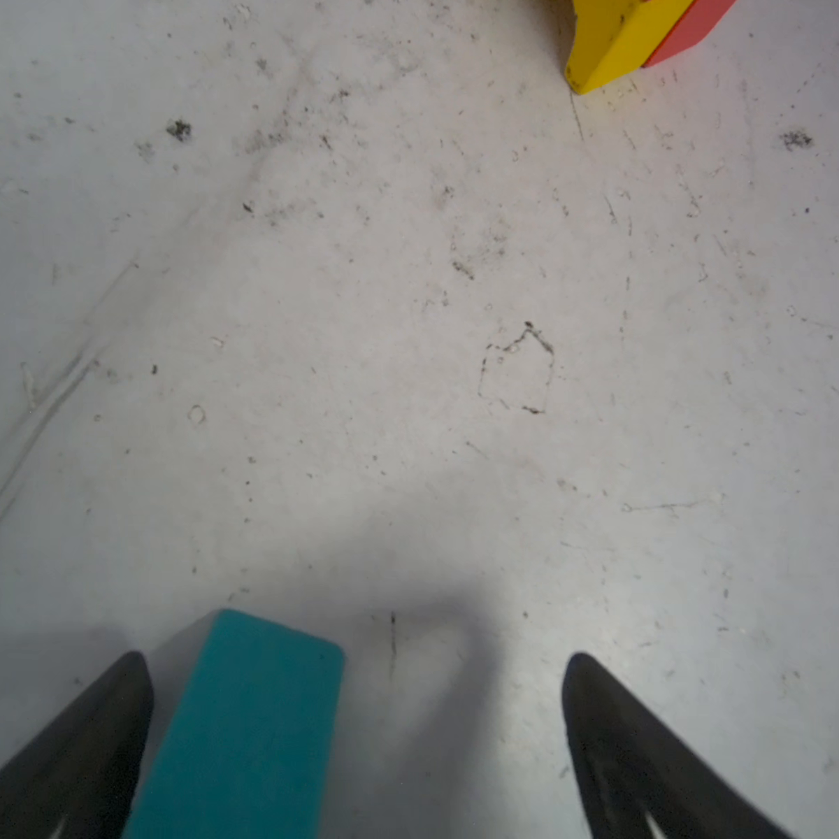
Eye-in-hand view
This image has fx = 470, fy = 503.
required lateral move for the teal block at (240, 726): left
